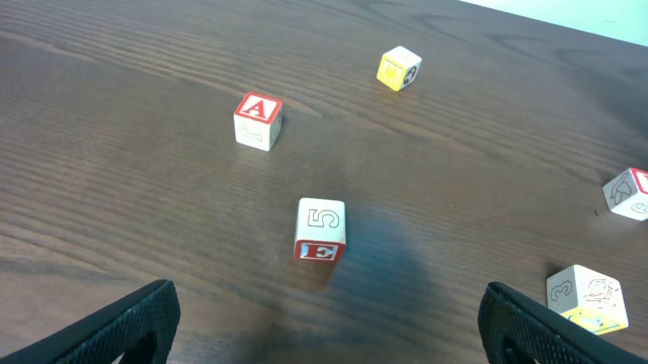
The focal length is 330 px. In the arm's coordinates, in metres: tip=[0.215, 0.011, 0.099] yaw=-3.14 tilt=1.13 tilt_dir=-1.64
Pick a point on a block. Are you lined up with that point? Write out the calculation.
Block: at (583, 292)
Going straight down, the gripper lands: below the picture
Offset right in the picture ≈ 0.176 m
Offset up in the picture ≈ 0.041 m
Picture right, in the arm's axes = (cos(yaw), sin(yaw)) = (cos(-3.14), sin(-3.14)) = (-1.000, -0.002)
Picture up, in the arm's axes = (-sin(yaw), cos(yaw)) = (0.002, -1.000)
Move = offset right × picture right + offset up × picture up = 0.176 × (-1.000, -0.002) + 0.041 × (0.002, -1.000) = (-0.176, -0.041) m
Goal = tip + move = (0.215, 0.011) + (-0.176, -0.041) = (0.039, -0.030) m
Distance to move = √((-0.176)² + (-0.041)²) = 0.181 m
Lined up (within 0.02 m)? 0.181 ≥ 0.02, so no
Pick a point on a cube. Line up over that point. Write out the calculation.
Cube: at (257, 114)
Going straight down, the gripper lands: below the picture
Offset right in the picture ≈ -0.042 m
Offset up in the picture ≈ 0.163 m
Picture right, in the arm's axes = (cos(yaw), sin(yaw)) = (cos(-3.14), sin(-3.14)) = (-1.000, -0.002)
Picture up, in the arm's axes = (-sin(yaw), cos(yaw)) = (0.002, -1.000)
Move = offset right × picture right + offset up × picture up = -0.042 × (-1.000, -0.002) + 0.163 × (0.002, -1.000) = (0.042, -0.163) m
Goal = tip + move = (0.215, 0.011) + (0.042, -0.163) = (0.257, -0.152) m
Distance to move = √(0.042² + (-0.163)²) = 0.168 m
Lined up before moving (within 0.02 m)? 0.168 ≥ 0.02, so no
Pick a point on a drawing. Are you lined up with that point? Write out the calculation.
Drawing: at (563, 288)
Going straight down, the gripper lands: below the picture
Offset right in the picture ≈ 0.175 m
Offset up in the picture ≈ 0.047 m
Picture right, in the arm's axes = (cos(yaw), sin(yaw)) = (cos(-3.14), sin(-3.14)) = (-1.000, -0.002)
Picture up, in the arm's axes = (-sin(yaw), cos(yaw)) = (0.002, -1.000)
Move = offset right × picture right + offset up × picture up = 0.175 × (-1.000, -0.002) + 0.047 × (0.002, -1.000) = (-0.175, -0.047) m
Goal = tip + move = (0.215, 0.011) + (-0.175, -0.047) = (0.040, -0.036) m
Distance to move = √((-0.175)² + (-0.047)²) = 0.181 m
Lined up (within 0.02 m)? 0.181 ≥ 0.02, so no
